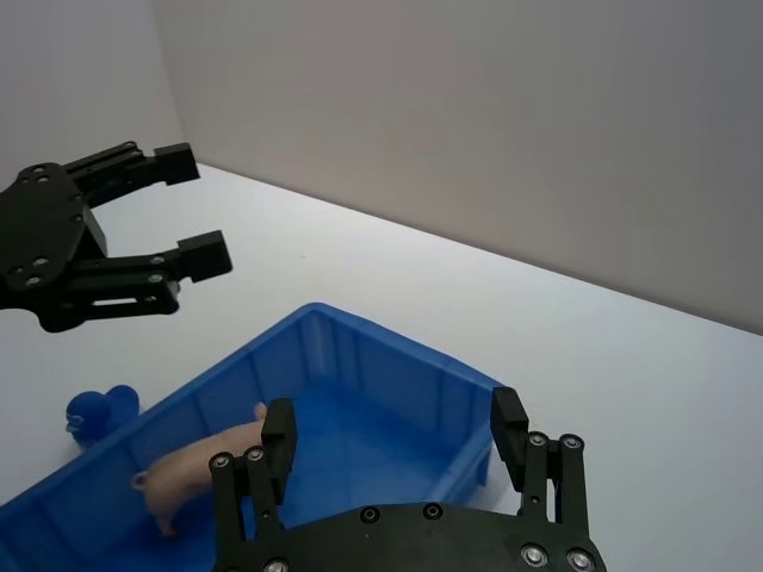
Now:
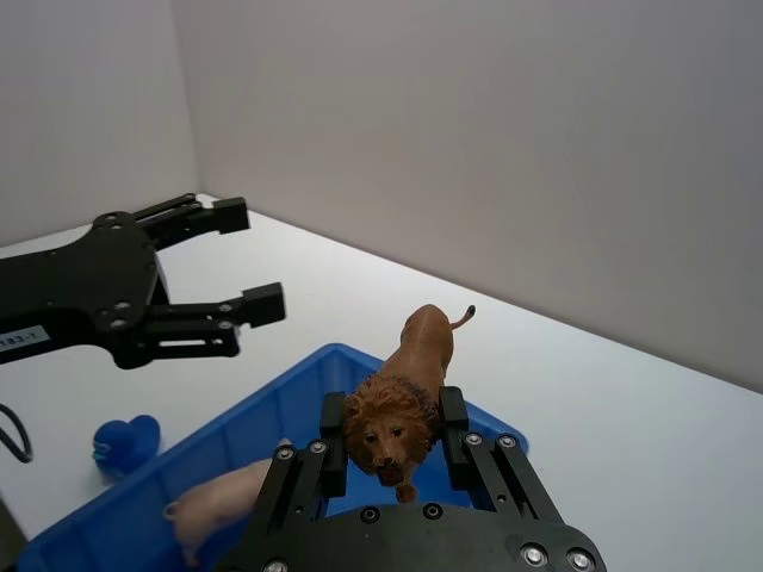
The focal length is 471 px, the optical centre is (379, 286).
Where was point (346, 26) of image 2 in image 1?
out of view
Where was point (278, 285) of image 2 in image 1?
[219, 233]
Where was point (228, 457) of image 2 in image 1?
[203, 422]
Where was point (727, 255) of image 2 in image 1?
[738, 192]
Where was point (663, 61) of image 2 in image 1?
out of view
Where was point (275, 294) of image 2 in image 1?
[214, 243]
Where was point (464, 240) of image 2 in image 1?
[457, 192]
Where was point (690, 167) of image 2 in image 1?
[697, 95]
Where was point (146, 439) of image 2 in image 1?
[123, 408]
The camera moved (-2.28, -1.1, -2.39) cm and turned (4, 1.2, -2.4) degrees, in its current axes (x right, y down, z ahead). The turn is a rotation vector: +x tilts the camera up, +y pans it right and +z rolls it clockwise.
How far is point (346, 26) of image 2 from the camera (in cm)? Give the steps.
In image 1: out of view, so can't triangulate
Estimated depth ≈ 59.3 cm
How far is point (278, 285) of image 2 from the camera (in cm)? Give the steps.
In image 1: (219, 233)
Lens distortion: small
Without the rotation = (219, 233) rotated by (-4, -1.2, 2.4) degrees = (211, 259)
Parallax in x = 211 - 278 = -67 px
Pixels from centre = 211 - 379 = -168 px
Depth = (focal length * move right - pixels from centre * move ahead) / parallax = (471 * (-2.28) - (-168) * (-2.39)) / (-67) = (-1073.88 - 401.52) / (-67) = -1475.4 / (-67) = 22.0 cm
